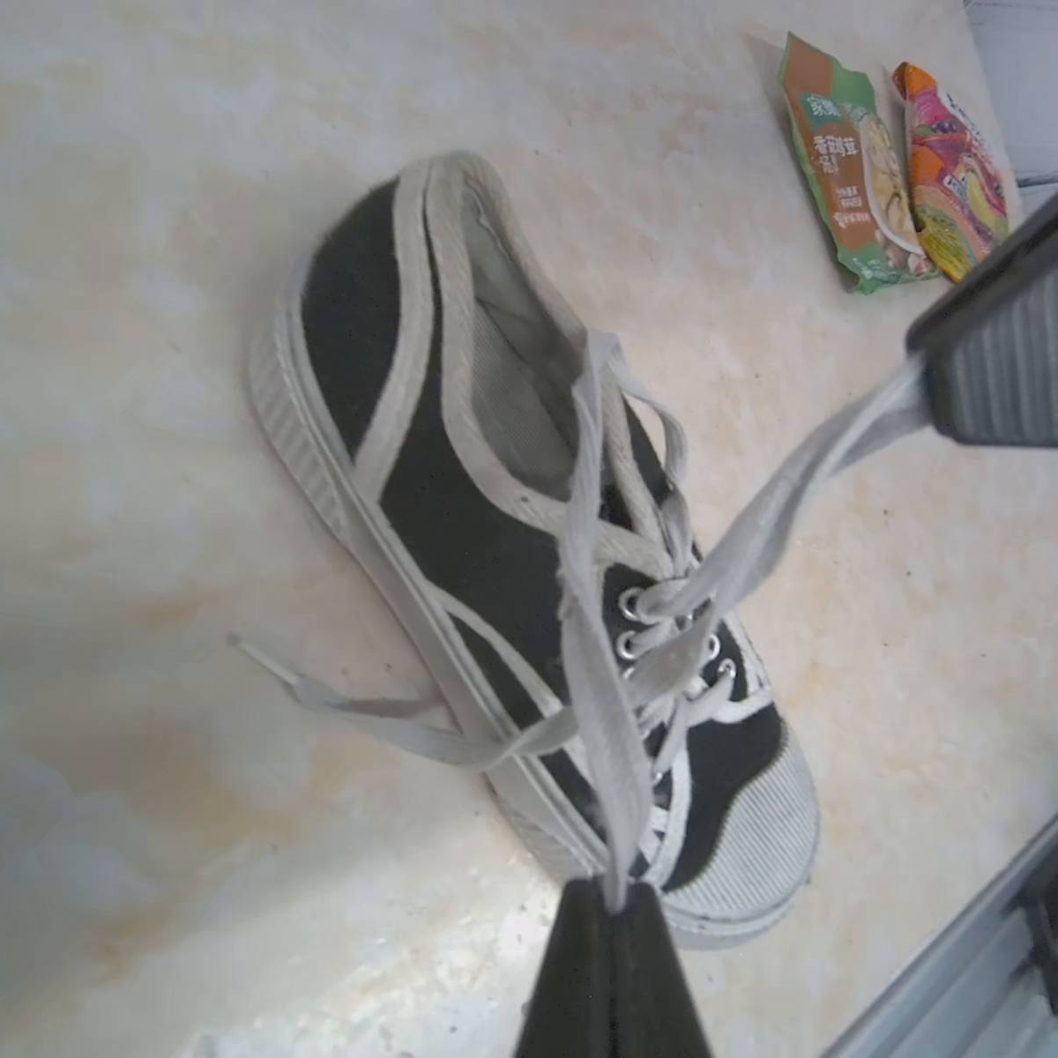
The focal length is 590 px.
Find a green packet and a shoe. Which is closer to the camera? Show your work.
Green packet: pixel (844, 145), depth ≈ 37.2 cm
Shoe: pixel (420, 358), depth ≈ 13.5 cm
Compare the depths: 13.5 < 37.2
Closer: shoe
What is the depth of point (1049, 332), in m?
0.071
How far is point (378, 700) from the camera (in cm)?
17.4
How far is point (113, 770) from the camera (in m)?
0.139
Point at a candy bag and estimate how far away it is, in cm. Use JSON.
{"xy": [955, 185], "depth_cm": 42.0}
